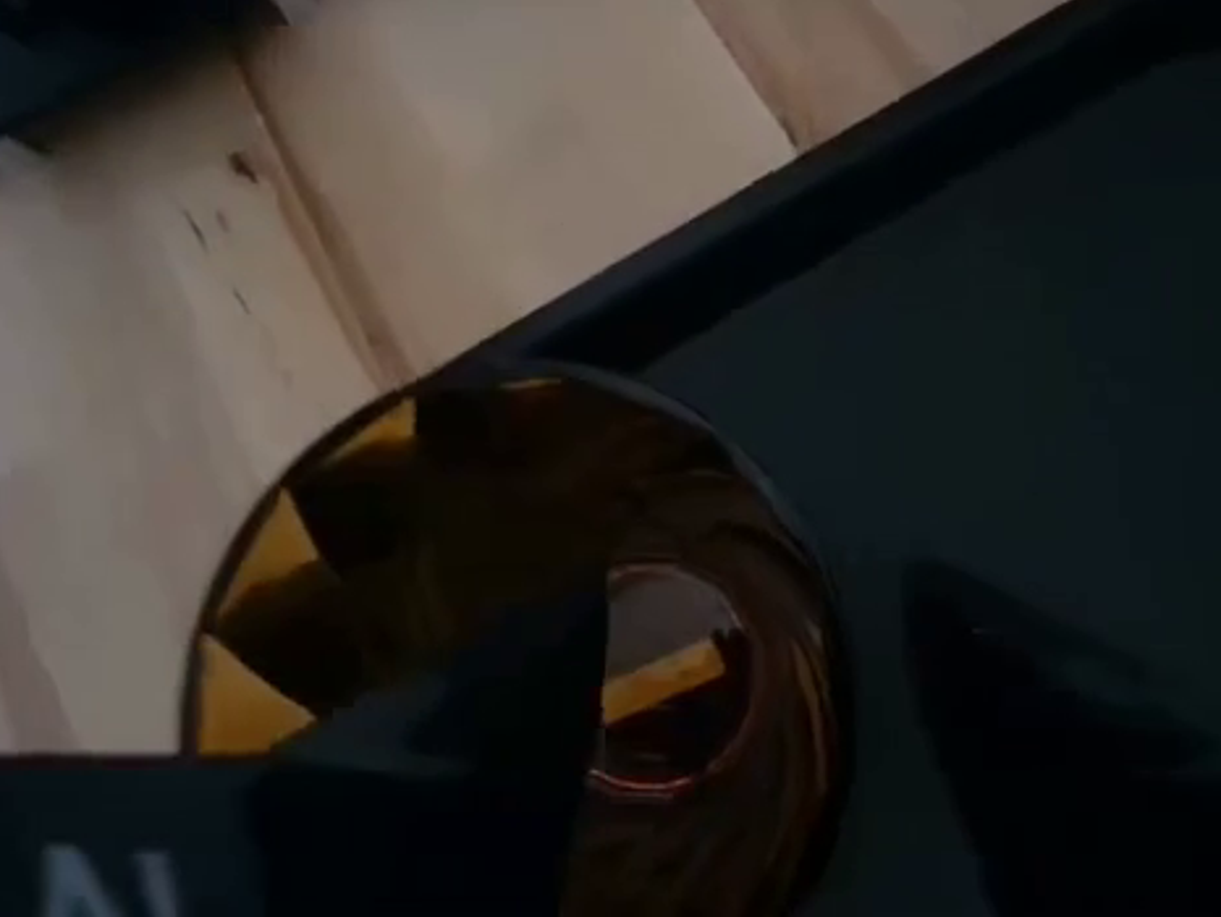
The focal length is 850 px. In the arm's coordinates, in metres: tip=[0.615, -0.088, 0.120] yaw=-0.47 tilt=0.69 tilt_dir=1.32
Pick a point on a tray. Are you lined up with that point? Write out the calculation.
Tray: pixel (1093, 331)
Going straight down, the gripper lands at: (816, 668)
Error right in the picture ≈ 0.078 m
Error up in the picture ≈ 0.085 m
Picture right, in the arm's axes = (cos(yaw), sin(yaw)) = (cos(-0.47), sin(-0.47)) = (0.892, -0.453)
Picture up, in the arm's axes = (-sin(yaw), cos(yaw)) = (0.453, 0.892)
Move = error right × picture right + error up × picture up = 0.078 × (0.892, -0.453) + 0.085 × (0.453, 0.892) = (0.108, 0.040) m
Goal = tip + move = (0.615, -0.088) + (0.108, 0.040) = (0.723, -0.048) m
Distance to move = √(0.108² + 0.040²) = 0.115 m
Lined up (within 0.02 m)? 0.115 ≥ 0.02, so no
